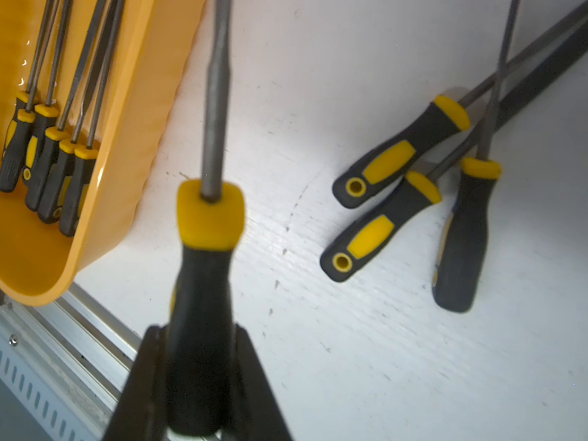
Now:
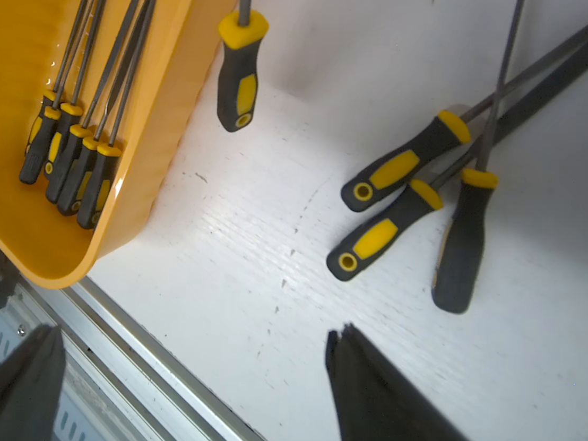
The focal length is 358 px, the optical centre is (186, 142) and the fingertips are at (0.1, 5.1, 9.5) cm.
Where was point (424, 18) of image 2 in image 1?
out of view
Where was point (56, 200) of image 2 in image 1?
[36, 207]
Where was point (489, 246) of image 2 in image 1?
[493, 239]
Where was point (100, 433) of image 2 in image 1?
[93, 434]
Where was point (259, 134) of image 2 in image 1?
[244, 128]
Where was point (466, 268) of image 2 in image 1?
[468, 265]
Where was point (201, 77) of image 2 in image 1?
[178, 70]
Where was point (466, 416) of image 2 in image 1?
[472, 416]
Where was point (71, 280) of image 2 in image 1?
[53, 295]
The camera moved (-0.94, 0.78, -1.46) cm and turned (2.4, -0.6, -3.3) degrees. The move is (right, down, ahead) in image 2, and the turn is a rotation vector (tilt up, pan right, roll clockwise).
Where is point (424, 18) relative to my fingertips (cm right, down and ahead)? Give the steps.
Same point in image 1: out of view, so can't triangulate
Estimated depth ≈ 17.4 cm
Right of the camera ≈ 11.6 cm
Down from the camera ≈ -5.6 cm
Offset = (right, down, depth) − fingertips = (11.6, -5.6, 17.4) − (0.1, 5.1, 9.5) = (11.5, -10.7, 7.9) cm
Is that point where the fingertips would close? no
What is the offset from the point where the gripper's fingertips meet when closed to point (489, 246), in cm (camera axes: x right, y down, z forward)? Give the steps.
Same point in image 1: (493, 239)
Lens distortion: small
Without the rotation = (493, 239) rotated by (-2.4, 0.6, 3.3) degrees = (497, 274)
Shift in y = 274 − 246 = 28 px
Pixels from centre = 274 − 142 = 132 px
Depth = (focal length × move down − pixels from centre × move ahead) ÷ shift = (358 × 0.78 − 132 × (-1.46)) ÷ 28 = (279.24 − (-192.72)) ÷ 28 = 471.96 ÷ 28 = 16.9 cm
Right of the camera ≈ 14.3 cm
Down from the camera ≈ 4.6 cm
Offset = (right, down, depth) − fingertips = (14.3, 4.6, 16.9) − (0.1, 5.1, 9.5) = (14.2, -0.5, 7.4) cm
Is that point where the fingertips would close? no
